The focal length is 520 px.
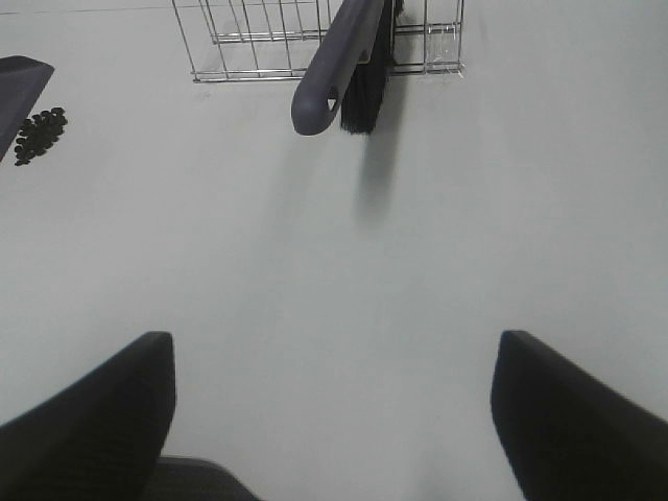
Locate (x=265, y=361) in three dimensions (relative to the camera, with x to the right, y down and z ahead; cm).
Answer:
(-4.8, 9.1, 36.8)

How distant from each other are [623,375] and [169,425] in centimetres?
32.1

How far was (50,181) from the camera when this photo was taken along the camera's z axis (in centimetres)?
50.4

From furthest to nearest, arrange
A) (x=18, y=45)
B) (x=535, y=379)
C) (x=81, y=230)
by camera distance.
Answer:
1. (x=18, y=45)
2. (x=81, y=230)
3. (x=535, y=379)

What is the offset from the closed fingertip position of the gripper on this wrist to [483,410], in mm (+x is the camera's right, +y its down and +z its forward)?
(95, 82, 214)

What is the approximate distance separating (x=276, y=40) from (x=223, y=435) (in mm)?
465

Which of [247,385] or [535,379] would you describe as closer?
[535,379]

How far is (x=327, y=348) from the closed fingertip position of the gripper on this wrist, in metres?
0.255

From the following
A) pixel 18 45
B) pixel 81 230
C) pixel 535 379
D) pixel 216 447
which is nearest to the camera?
pixel 535 379

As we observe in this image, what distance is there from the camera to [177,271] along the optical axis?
1.387 feet

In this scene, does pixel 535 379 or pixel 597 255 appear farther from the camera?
pixel 597 255

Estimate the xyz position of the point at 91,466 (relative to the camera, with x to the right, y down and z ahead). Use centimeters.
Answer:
(-3.7, 3.5, 8.0)

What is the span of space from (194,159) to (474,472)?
362mm

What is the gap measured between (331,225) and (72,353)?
218 mm

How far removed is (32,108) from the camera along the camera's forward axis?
0.585m

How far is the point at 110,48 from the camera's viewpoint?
64.7 cm

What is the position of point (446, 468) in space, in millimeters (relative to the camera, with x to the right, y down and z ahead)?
(67, 141, 316)

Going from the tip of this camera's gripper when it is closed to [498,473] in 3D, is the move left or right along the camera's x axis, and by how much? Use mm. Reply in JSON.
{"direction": "right", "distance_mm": 97}

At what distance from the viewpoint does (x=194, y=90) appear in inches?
22.75

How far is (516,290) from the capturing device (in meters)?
0.386

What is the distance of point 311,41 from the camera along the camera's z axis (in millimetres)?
624

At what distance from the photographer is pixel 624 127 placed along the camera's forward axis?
483 mm

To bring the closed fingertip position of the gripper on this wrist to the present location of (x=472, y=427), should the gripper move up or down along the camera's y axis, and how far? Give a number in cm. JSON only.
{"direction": "down", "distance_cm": 9.1}

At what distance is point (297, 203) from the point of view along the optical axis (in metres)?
0.459

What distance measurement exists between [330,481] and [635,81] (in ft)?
1.549

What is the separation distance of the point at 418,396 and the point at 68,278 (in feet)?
0.959
